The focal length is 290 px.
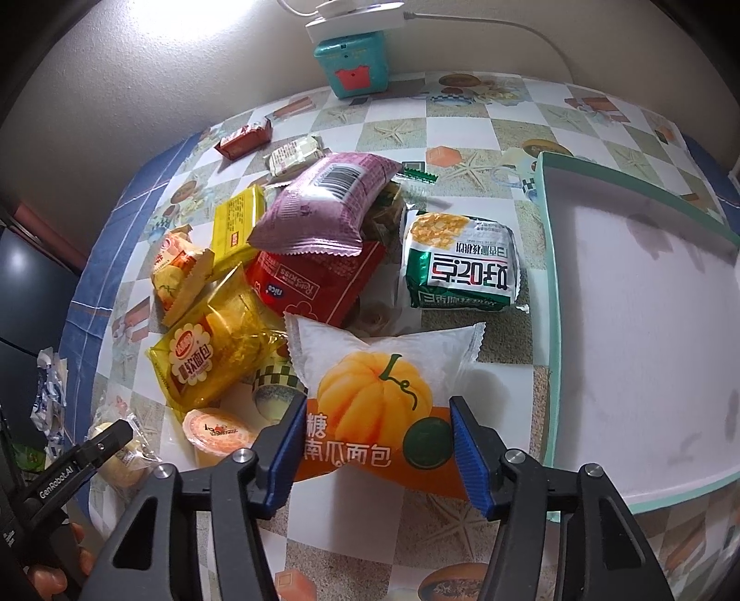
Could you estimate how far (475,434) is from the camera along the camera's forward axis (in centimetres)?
8.3

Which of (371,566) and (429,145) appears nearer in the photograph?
(371,566)

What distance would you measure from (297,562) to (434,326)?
169 millimetres

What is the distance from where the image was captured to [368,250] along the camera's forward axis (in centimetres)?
14.9

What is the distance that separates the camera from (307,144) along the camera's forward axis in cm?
21.8

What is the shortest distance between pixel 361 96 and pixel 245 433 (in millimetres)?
379

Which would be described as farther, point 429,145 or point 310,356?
point 429,145

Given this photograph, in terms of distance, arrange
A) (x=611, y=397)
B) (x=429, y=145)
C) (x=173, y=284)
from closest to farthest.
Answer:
1. (x=611, y=397)
2. (x=173, y=284)
3. (x=429, y=145)

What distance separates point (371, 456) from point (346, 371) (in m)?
0.034

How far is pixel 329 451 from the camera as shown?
0.316 feet

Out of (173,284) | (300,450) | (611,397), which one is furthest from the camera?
(173,284)

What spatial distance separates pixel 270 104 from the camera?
31.7 cm

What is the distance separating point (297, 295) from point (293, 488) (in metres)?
0.114

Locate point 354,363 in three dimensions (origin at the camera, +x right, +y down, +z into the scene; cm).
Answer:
(-0.8, 1.4, 11.0)

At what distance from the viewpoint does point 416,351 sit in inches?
4.49

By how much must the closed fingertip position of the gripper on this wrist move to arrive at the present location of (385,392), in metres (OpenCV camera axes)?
(0.003, -0.012, -0.026)

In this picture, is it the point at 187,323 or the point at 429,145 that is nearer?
the point at 187,323

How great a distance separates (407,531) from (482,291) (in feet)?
0.434

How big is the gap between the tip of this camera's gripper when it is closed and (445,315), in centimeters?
6.5

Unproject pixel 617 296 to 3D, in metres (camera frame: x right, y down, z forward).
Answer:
(0.157, -0.019, 0.134)

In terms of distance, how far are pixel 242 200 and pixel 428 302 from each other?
0.182 m

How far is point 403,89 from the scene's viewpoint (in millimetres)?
260

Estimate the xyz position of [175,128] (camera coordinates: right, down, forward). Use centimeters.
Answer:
(-39.0, -38.6, 35.1)

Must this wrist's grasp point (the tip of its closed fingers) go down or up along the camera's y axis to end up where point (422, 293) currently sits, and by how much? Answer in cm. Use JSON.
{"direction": "up", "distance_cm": 5.3}

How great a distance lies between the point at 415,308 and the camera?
164 mm

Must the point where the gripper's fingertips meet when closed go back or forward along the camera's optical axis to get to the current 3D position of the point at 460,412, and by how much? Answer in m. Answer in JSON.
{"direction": "back", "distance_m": 0.032}

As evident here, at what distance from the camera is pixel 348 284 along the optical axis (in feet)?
0.507
